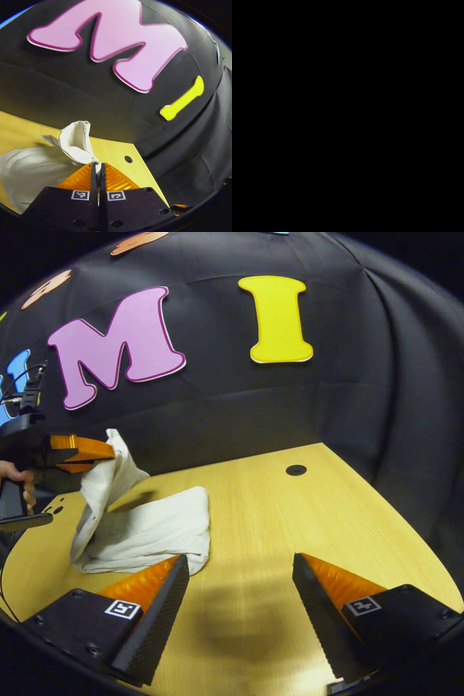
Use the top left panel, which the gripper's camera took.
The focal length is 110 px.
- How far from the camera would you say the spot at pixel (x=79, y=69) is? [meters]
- I'd estimate 0.197 meters.
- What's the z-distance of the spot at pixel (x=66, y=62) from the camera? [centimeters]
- 17.3 centimeters or so.
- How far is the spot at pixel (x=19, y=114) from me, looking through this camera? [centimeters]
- It's about 24.3 centimeters away.
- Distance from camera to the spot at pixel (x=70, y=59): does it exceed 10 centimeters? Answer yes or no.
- Yes.
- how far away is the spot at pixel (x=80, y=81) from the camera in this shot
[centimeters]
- That's 22.3 centimeters.
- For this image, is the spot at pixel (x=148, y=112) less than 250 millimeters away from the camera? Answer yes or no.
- No.
